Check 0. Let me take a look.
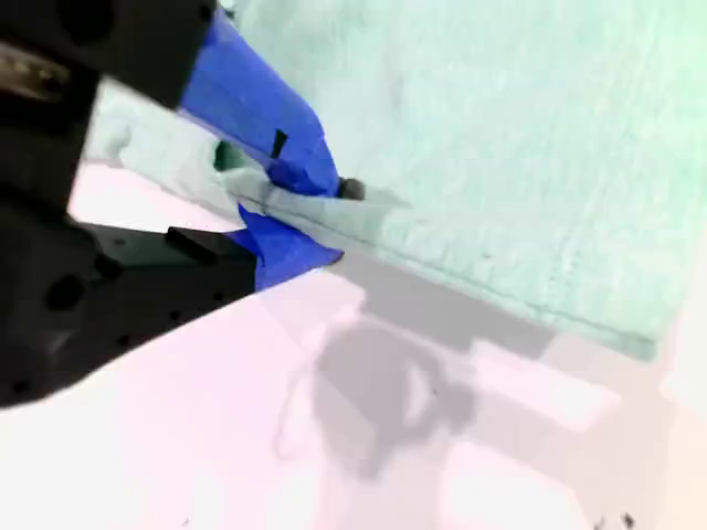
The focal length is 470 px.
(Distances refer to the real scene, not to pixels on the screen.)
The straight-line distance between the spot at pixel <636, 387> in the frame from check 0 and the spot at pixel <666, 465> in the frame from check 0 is 2 centimetres.
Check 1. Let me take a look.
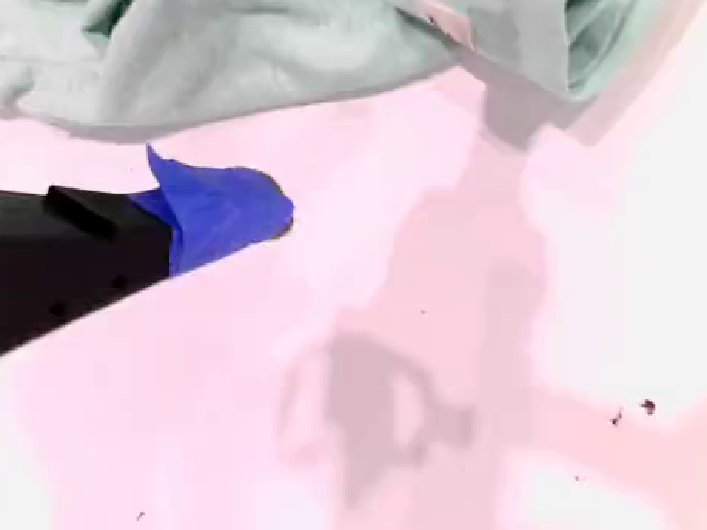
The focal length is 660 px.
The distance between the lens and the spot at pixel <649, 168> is 14 centimetres.
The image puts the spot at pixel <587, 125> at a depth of 15 centimetres.
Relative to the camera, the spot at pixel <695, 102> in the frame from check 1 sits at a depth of 14 centimetres.
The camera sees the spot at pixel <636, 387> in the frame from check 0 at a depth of 12 centimetres.
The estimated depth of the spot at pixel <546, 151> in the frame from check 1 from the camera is 15 centimetres.
